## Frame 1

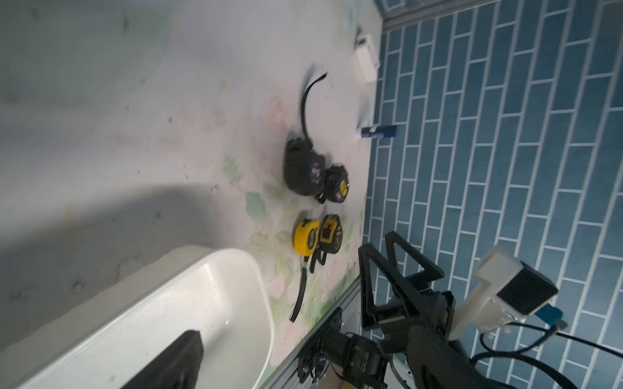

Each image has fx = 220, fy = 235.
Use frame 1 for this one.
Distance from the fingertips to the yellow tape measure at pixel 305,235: 26.9 cm.
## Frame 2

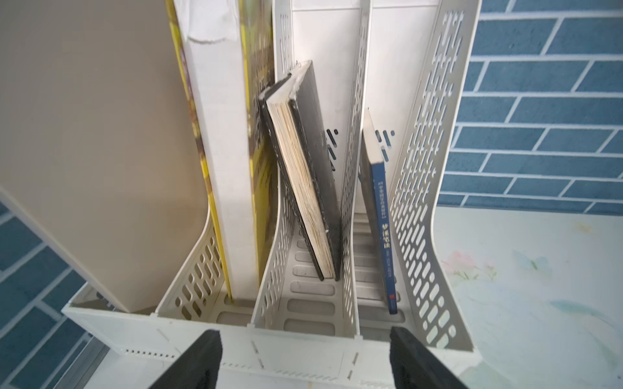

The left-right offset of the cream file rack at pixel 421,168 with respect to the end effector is 14.2 cm to the right.
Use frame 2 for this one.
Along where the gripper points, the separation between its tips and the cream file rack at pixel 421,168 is 19.4 cm.
